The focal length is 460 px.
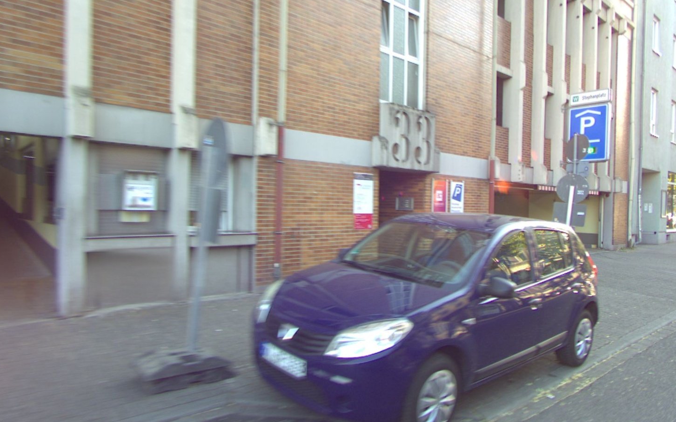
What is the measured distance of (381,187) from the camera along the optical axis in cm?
1065

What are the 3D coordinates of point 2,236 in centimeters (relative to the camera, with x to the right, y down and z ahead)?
(-667, 50, 886)

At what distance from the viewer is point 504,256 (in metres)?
4.78

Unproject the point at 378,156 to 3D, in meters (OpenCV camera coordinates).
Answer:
(0.76, -0.97, 8.64)

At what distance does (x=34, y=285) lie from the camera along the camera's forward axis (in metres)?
6.22

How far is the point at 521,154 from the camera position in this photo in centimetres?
1248

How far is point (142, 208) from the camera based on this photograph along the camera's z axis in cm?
591

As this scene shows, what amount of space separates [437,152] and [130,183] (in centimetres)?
620

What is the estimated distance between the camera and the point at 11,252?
772 cm

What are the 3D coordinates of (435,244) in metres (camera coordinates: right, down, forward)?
(1.07, 0.35, 5.16)

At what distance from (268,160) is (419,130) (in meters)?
3.55

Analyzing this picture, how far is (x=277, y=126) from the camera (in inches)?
278

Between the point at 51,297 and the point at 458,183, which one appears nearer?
the point at 51,297

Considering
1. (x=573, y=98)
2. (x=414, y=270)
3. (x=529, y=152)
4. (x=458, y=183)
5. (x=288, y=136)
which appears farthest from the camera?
(x=573, y=98)

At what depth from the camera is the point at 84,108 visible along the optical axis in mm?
5164

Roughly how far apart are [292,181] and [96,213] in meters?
2.98

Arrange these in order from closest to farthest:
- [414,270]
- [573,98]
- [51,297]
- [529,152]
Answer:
1. [414,270]
2. [51,297]
3. [529,152]
4. [573,98]

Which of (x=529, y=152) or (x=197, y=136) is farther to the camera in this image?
(x=529, y=152)

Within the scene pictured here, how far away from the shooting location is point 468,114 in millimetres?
10892

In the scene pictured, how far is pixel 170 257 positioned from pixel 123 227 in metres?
0.72

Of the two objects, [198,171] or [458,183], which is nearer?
[198,171]

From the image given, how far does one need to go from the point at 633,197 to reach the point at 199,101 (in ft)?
60.4

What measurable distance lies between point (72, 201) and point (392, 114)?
566 centimetres
